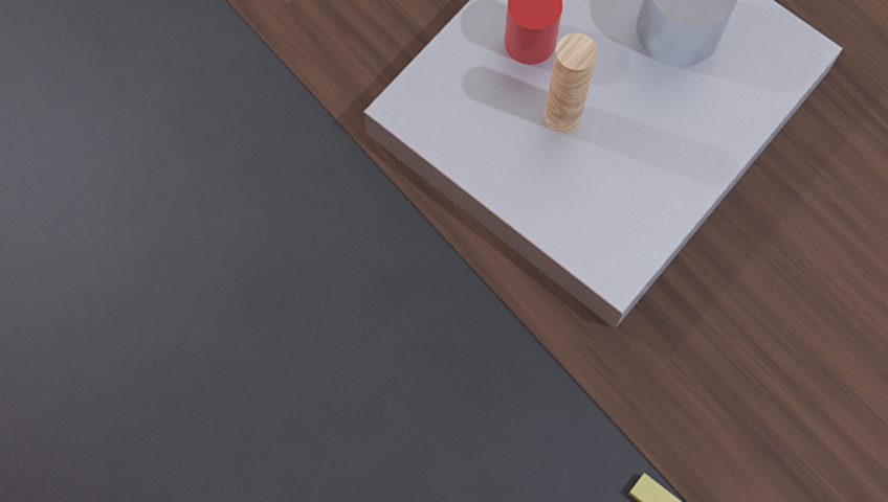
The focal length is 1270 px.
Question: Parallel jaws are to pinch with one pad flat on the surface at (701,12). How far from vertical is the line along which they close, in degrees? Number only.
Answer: 0

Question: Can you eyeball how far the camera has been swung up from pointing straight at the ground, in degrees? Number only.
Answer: 19

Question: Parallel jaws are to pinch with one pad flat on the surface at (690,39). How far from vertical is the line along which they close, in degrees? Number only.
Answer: 90

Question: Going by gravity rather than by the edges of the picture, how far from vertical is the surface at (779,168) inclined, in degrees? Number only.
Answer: 90

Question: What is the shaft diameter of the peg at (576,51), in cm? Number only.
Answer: 1.8

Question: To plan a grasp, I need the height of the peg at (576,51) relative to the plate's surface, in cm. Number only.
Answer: 6.5

